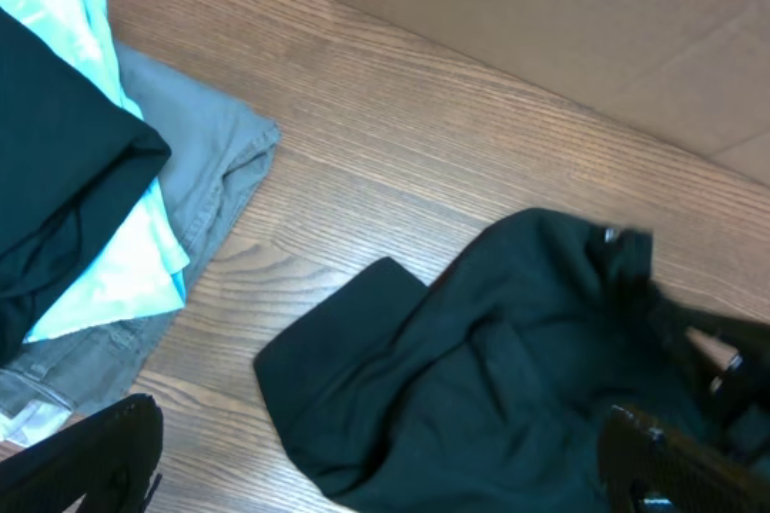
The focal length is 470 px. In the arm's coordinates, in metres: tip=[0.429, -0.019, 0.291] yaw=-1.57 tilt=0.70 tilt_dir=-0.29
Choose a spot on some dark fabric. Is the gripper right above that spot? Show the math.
Dark fabric: pixel (44, 161)
Going straight down, the gripper lands at: (296, 372)
Error right in the picture ≈ -0.147 m
Error up in the picture ≈ 0.114 m
Picture right, in the arm's axes = (cos(yaw), sin(yaw)) = (cos(-1.57), sin(-1.57)) = (0.001, -1.000)
Picture up, in the arm's axes = (-sin(yaw), cos(yaw)) = (1.000, 0.001)
Move = error right × picture right + error up × picture up = -0.147 × (0.001, -1.000) + 0.114 × (1.000, 0.001) = (0.114, 0.147) m
New position = tip + move = (0.429, -0.019) + (0.114, 0.147) = (0.543, 0.128) m
Distance to move = √(0.114² + 0.147²) = 0.186 m
Lined up (within 0.02 m)? 0.186 ≥ 0.02, so no
